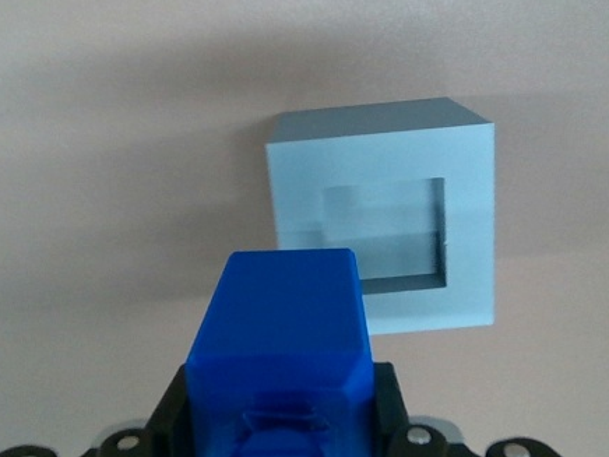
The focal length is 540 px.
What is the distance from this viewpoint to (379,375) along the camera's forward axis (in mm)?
138

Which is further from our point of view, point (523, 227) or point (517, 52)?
point (523, 227)

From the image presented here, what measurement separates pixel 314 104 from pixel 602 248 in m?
0.188

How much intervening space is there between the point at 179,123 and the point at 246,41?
5.7cm

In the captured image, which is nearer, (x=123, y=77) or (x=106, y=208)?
(x=123, y=77)

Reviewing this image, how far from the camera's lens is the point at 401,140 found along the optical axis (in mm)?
209

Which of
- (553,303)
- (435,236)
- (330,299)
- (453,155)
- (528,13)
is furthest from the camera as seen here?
(553,303)

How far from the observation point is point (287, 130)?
0.233 m

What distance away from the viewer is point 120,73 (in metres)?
0.280

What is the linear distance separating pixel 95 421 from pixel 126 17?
0.254 meters

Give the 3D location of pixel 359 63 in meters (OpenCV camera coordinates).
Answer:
(0.029, -0.086, 0.274)

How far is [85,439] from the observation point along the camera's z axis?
367 mm

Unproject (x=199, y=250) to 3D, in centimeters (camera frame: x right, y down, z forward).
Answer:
(-6.1, 1.2, 31.6)

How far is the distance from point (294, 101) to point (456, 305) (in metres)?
0.133

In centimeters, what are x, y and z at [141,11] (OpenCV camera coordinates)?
(-8.3, -11.0, 26.8)

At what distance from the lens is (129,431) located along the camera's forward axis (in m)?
0.117

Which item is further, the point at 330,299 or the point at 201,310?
the point at 201,310

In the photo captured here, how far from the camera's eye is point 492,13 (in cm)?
26.4

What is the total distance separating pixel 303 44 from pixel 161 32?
0.073 meters

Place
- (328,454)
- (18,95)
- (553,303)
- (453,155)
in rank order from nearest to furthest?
1. (328,454)
2. (453,155)
3. (18,95)
4. (553,303)

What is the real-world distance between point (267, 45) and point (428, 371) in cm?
21.9

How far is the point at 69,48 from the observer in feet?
0.905

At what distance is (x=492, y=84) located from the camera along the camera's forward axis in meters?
0.277
